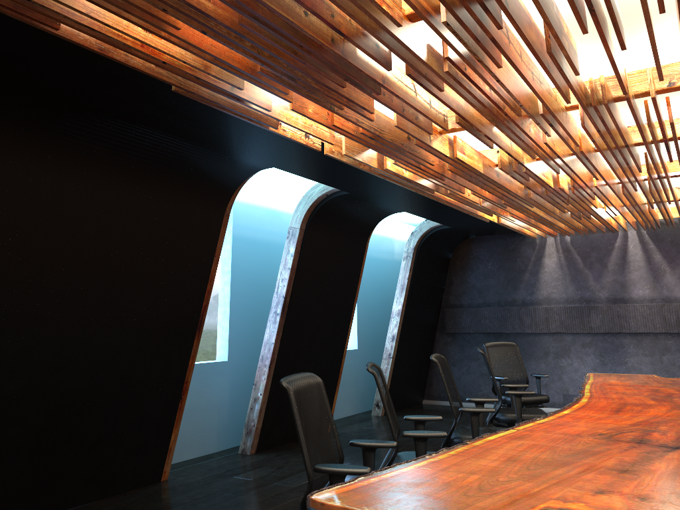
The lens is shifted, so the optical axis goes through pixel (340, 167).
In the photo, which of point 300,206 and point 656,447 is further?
point 300,206

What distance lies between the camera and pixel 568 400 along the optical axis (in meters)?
9.69

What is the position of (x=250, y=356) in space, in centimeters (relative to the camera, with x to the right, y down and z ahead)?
(-121, 256, 787)

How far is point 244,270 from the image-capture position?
26.3 ft

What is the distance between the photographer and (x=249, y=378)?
779 centimetres

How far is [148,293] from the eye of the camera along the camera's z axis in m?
5.39

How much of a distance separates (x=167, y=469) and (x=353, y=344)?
4.83 metres

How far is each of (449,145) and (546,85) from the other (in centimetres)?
135

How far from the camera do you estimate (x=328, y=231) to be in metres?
7.70

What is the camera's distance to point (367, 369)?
4.07 meters

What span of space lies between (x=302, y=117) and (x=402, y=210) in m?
4.12

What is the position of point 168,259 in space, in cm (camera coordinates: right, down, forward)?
(-163, 88, 554)

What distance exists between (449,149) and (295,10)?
2.71 metres

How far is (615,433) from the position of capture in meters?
3.71

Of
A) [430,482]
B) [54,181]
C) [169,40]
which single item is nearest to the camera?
[430,482]

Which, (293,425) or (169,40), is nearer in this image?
(169,40)

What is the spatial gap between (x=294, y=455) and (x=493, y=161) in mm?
4125

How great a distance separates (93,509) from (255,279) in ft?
11.9

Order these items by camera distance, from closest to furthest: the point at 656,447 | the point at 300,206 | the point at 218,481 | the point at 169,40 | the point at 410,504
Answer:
the point at 410,504 → the point at 169,40 → the point at 656,447 → the point at 218,481 → the point at 300,206

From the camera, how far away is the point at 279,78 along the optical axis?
3468 millimetres

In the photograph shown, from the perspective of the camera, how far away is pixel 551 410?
9.79 metres

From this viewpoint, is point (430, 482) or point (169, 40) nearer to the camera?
point (430, 482)

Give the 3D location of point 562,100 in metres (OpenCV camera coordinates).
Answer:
(1.71, -0.51, 4.47)
